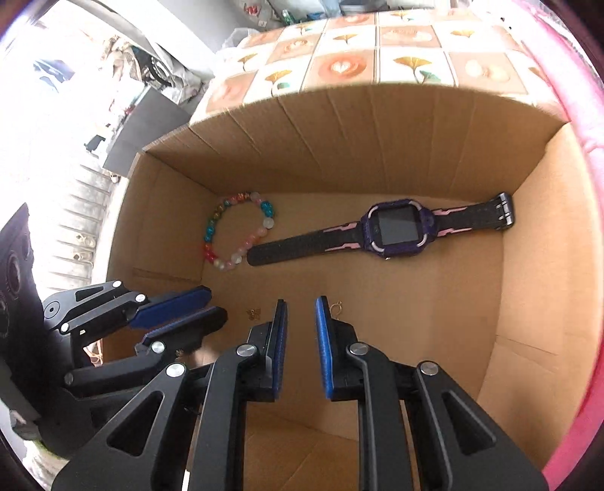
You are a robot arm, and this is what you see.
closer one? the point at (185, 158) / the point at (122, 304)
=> the point at (122, 304)
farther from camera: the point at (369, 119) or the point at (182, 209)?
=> the point at (182, 209)
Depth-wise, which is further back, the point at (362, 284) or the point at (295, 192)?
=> the point at (295, 192)
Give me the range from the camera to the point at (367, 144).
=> roughly 137 millimetres
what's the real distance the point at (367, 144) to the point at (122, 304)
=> roughly 183 millimetres
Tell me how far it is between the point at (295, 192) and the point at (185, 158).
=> roughly 110 millimetres
